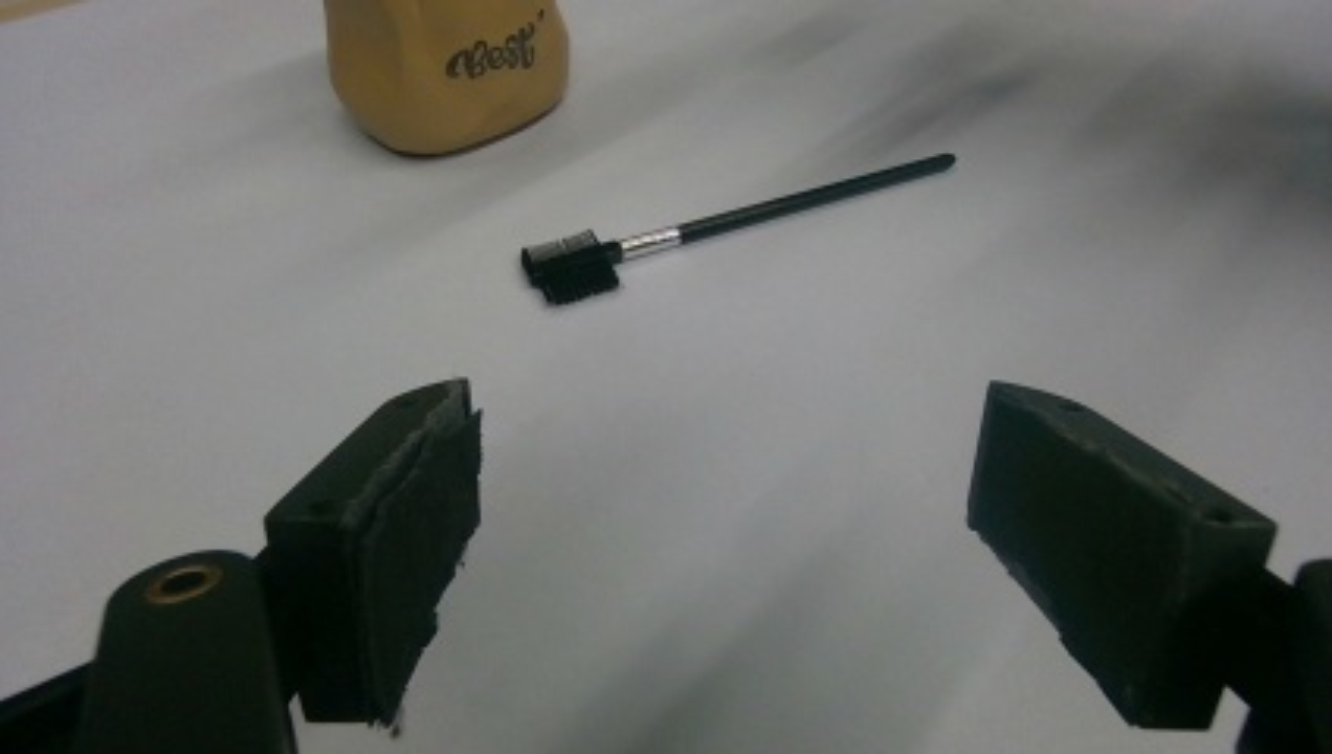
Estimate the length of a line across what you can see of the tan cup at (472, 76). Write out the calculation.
True size ~ 8.0 cm
Edges: (331, 76), (567, 76)
Apparent size = 567 - 331 = 236 px
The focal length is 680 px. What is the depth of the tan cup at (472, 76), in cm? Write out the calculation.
Depth = focal length * true size / apparent size = 680 * 8.0 / 236 = 23.1 cm
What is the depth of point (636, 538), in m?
0.16
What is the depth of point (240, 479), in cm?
16.8
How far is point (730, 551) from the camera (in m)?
0.16
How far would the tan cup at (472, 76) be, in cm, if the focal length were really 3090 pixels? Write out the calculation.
Depth = focal length * true size / apparent size = 3090 * 8.0 / 236 = 104.7 cm
